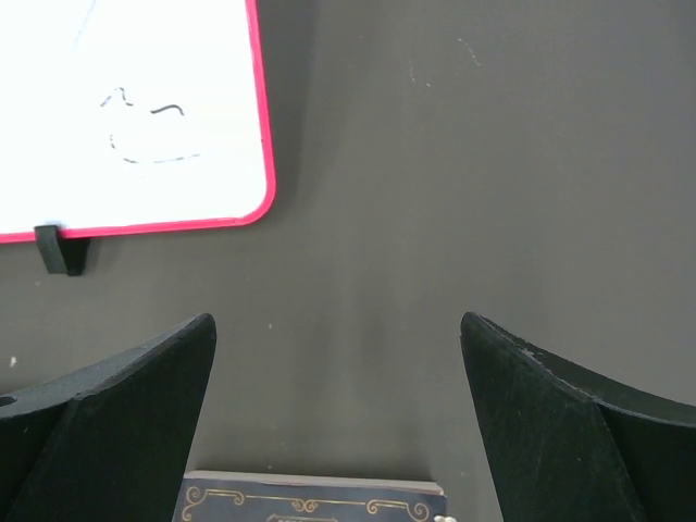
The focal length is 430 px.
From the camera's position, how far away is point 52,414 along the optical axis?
0.067m

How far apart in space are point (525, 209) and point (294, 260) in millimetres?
160

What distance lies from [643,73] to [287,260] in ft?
0.978

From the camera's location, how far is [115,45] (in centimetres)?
22.9

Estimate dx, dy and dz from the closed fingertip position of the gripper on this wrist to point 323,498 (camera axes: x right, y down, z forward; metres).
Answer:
(-0.009, 0.105, 0.077)

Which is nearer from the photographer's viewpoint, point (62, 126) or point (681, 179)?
point (62, 126)

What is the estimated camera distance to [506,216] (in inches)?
11.31

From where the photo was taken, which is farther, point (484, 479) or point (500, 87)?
point (500, 87)

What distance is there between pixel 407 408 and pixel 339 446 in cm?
4.6

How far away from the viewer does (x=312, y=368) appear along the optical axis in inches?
10.37

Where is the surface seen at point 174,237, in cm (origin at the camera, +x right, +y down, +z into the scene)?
(-11.8, -1.8, 28.9)

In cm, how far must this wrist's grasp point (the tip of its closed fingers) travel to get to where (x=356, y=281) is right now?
13.0

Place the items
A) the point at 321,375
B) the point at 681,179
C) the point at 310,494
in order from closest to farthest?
the point at 310,494, the point at 321,375, the point at 681,179

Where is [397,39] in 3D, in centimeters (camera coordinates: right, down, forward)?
(3.9, -17.6, 33.0)

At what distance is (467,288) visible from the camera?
0.900ft

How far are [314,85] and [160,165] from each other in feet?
0.441

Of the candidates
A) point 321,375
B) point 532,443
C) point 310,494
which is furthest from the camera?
point 321,375

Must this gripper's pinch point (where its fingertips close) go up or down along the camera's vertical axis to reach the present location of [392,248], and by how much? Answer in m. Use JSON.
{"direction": "up", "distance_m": 0.031}

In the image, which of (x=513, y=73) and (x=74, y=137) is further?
(x=513, y=73)

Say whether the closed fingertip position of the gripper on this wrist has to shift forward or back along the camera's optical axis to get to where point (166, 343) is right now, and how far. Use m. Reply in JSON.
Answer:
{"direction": "back", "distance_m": 0.038}

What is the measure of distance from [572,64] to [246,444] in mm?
353

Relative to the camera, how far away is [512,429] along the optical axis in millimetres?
104

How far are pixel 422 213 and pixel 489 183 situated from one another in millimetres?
53

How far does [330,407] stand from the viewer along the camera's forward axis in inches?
10.11

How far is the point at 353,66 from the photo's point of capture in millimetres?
324

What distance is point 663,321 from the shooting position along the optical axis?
10.45 inches

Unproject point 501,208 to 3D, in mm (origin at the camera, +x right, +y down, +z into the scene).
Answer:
(105, -38, 289)
